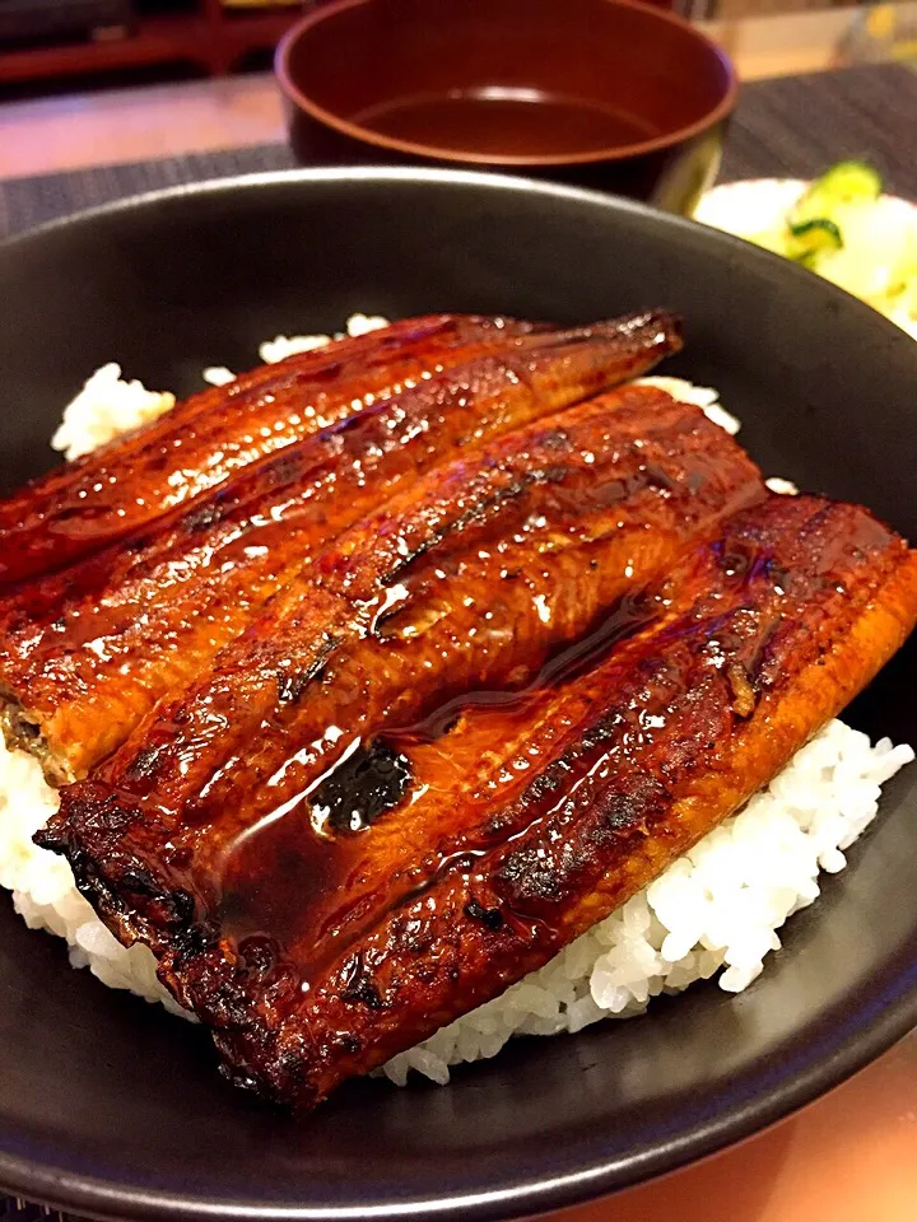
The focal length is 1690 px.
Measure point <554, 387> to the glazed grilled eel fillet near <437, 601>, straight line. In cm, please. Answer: around 6.4cm
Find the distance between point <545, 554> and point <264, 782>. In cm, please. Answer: around 5.9cm
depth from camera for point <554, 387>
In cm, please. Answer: around 30.3cm
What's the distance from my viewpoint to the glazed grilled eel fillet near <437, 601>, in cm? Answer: around 25.6cm
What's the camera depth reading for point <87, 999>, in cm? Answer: around 24.4cm
